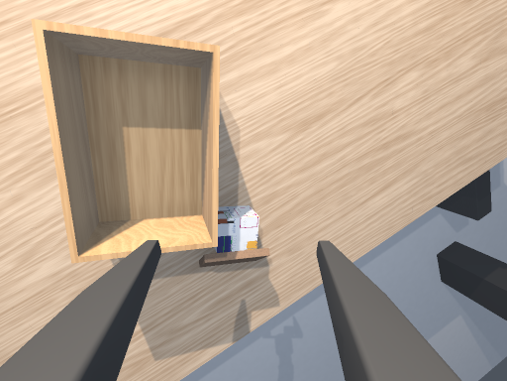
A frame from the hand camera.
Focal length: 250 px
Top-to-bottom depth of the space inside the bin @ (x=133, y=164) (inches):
4.2 inches
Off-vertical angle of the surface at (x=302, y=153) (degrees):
90°
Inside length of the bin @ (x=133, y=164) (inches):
9.3 inches
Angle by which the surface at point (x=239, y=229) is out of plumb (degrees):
90°
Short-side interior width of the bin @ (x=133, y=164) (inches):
6.3 inches
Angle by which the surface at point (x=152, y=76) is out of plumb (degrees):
90°
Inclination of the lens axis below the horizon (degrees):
65°
